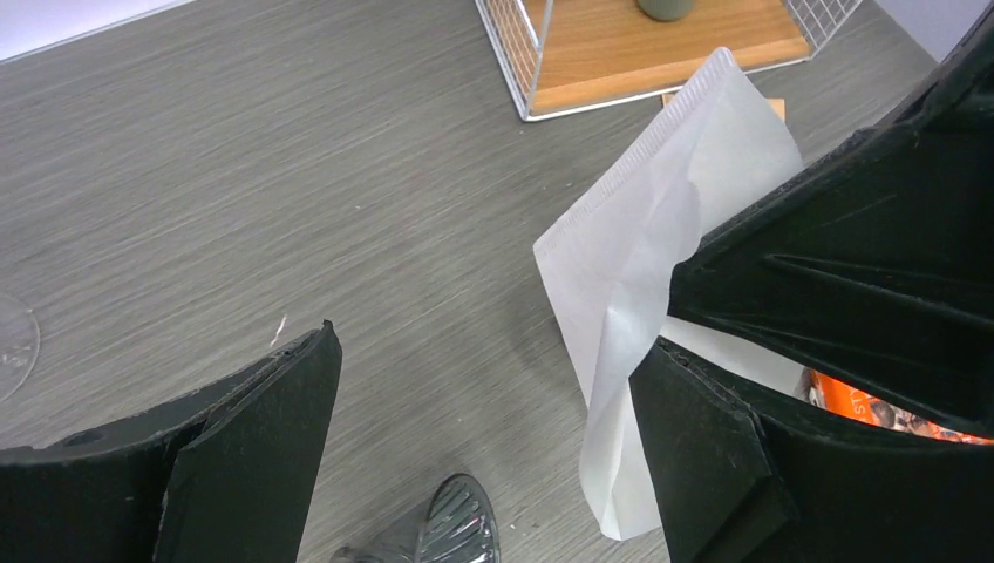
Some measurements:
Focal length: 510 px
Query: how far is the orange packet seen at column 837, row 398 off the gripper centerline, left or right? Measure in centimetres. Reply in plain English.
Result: The arm's lateral step to align the jaws with the orange packet seen at column 837, row 398 is 25.0 cm to the right.
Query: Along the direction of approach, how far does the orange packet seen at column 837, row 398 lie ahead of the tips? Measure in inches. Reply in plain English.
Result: The fingertips would come level with the orange packet seen at column 837, row 398 after a forward move of 3.4 in.
